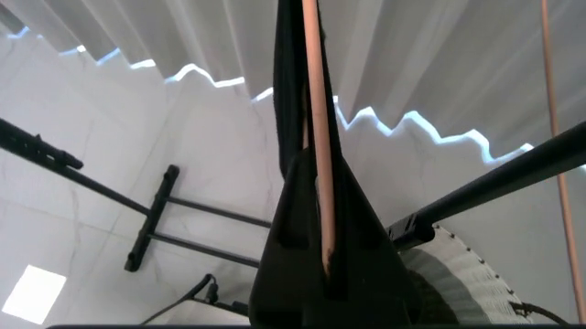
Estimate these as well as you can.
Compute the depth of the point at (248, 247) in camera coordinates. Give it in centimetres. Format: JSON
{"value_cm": 103.2}
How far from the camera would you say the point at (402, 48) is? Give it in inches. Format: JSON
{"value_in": 33.0}
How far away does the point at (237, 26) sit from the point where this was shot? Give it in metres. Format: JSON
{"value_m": 0.927}
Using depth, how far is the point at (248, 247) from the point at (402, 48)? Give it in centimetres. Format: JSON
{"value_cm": 79.9}
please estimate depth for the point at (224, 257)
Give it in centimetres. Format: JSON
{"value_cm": 101.4}
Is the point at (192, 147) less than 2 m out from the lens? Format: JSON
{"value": true}
